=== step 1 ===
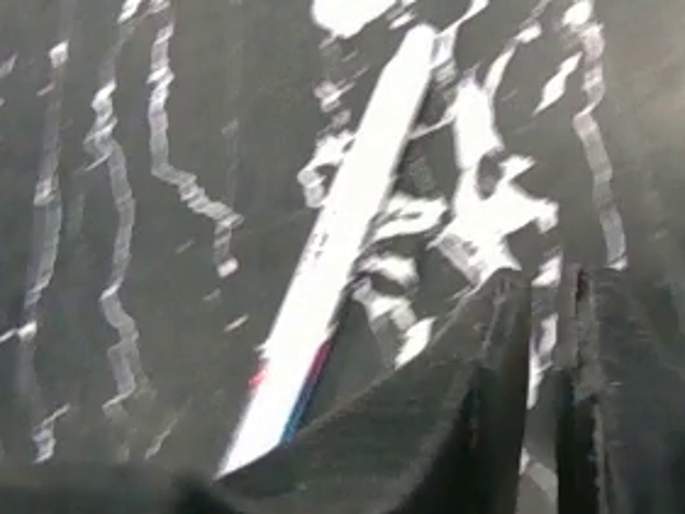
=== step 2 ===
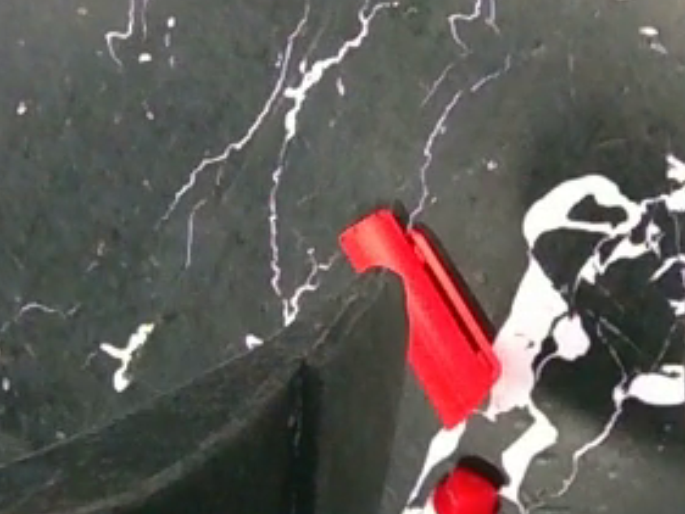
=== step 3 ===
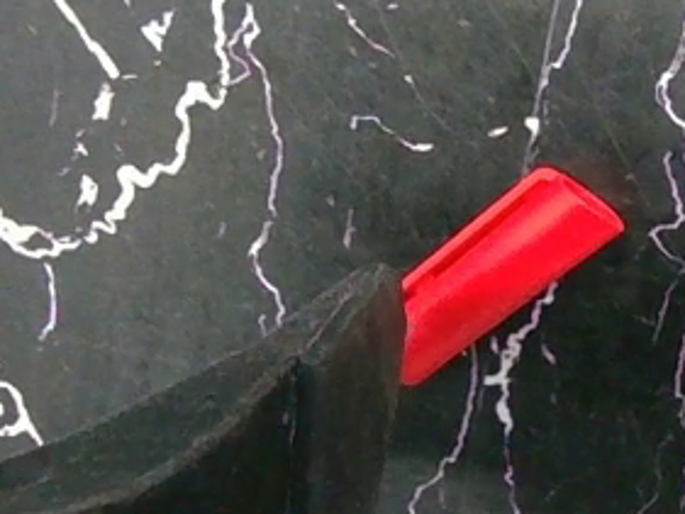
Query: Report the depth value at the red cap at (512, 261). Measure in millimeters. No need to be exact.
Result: 155 mm
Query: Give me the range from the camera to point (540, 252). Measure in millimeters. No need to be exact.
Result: 153 mm
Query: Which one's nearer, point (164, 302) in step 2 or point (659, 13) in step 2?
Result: Point (659, 13) in step 2
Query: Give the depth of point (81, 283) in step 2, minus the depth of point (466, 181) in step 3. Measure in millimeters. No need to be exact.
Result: 73 mm
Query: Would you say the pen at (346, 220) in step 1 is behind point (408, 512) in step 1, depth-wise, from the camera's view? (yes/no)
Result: Yes
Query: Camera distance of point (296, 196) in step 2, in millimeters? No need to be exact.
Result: 214 mm
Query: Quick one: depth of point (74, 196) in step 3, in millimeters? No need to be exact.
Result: 186 mm
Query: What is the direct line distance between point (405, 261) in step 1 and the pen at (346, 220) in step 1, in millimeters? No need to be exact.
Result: 14 mm
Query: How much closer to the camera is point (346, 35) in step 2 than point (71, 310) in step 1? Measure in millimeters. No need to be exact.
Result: 38 mm
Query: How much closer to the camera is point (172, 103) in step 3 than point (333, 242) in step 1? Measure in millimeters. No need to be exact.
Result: 40 mm
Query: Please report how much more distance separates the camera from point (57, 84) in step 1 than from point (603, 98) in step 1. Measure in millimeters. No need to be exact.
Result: 43 mm
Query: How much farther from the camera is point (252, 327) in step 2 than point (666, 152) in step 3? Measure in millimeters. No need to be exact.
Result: 73 mm
